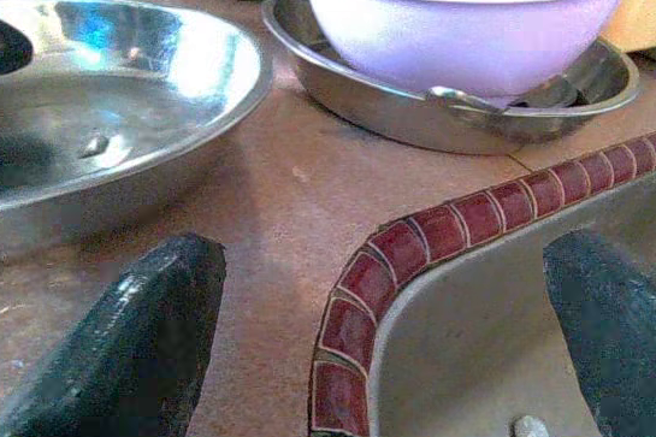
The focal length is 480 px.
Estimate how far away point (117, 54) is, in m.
0.20
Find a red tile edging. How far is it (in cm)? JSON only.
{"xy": [418, 241], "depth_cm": 16.7}
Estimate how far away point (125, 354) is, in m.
0.06
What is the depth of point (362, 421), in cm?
11.6
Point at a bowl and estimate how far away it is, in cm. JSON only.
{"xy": [512, 6], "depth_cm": 16.3}
